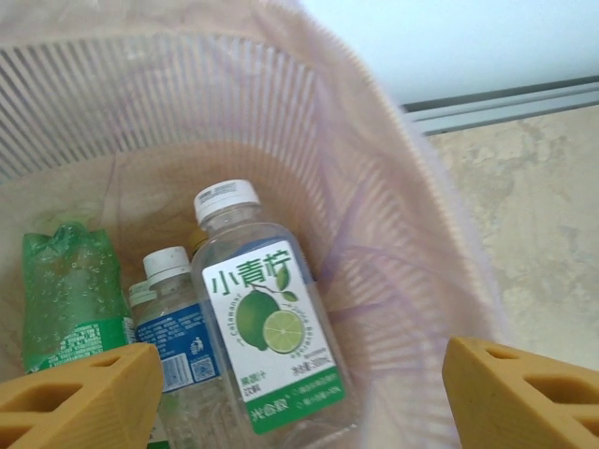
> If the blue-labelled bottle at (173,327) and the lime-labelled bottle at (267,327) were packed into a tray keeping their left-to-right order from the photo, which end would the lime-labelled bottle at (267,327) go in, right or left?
Right
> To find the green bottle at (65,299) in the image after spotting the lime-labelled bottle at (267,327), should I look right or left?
Left
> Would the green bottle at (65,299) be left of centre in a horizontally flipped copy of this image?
No
